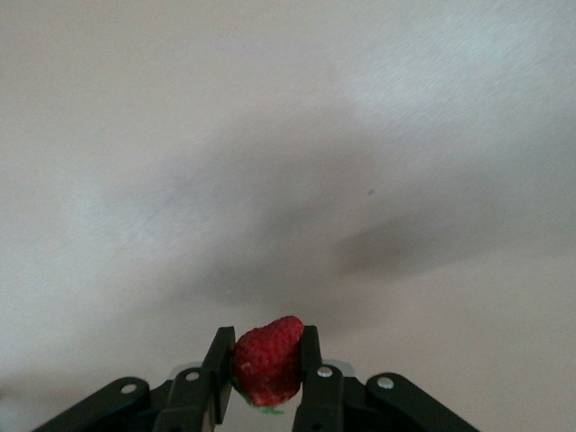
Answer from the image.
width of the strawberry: 1.0 inches
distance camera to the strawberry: 5.0 inches
